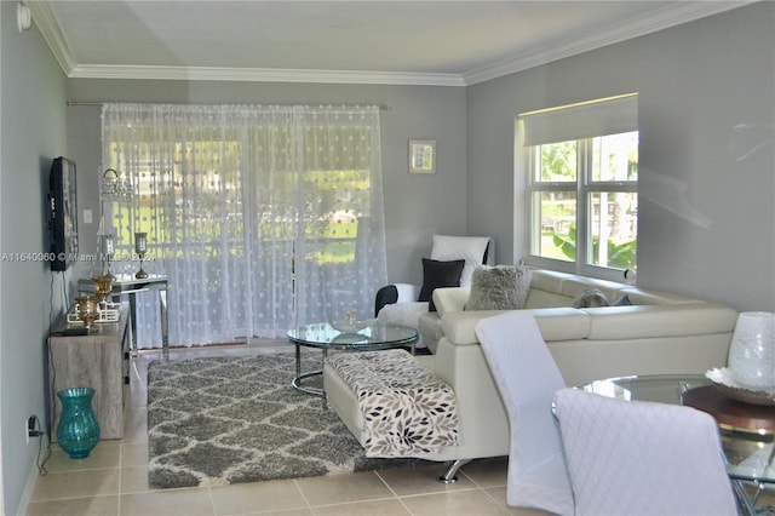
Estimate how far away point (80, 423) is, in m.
4.17
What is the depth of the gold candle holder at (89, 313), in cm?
472.7
